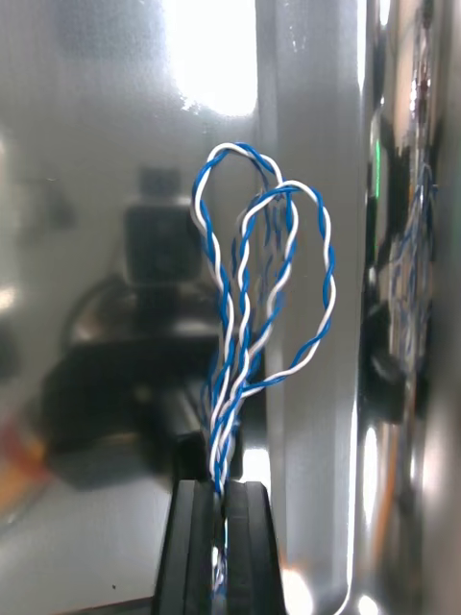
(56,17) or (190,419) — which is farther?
(190,419)

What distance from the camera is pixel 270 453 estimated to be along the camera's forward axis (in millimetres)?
113

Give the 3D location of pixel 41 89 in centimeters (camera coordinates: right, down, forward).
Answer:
(-4.1, -4.9, 8.5)

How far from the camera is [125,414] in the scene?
0.104m

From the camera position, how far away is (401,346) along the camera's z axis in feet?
0.342

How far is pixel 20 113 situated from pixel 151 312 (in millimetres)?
55

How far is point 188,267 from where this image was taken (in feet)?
0.322

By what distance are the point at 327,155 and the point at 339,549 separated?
0.123 meters

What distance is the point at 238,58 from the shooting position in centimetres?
9.0

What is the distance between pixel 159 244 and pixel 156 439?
0.054 meters

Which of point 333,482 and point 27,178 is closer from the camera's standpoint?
point 27,178

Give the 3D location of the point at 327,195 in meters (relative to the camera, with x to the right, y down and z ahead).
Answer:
(0.028, -0.029, 0.100)

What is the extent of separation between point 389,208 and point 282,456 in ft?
0.253

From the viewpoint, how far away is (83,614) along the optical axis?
4.50 inches

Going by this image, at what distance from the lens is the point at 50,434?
101mm

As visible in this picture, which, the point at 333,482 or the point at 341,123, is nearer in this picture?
the point at 341,123

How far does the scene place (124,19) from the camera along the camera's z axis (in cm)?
8.5

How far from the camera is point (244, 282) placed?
99 mm

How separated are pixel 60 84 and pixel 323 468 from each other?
12.6 cm

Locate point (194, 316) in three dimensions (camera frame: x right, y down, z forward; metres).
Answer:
(-0.007, 0.003, 0.101)

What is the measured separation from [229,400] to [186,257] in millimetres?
40
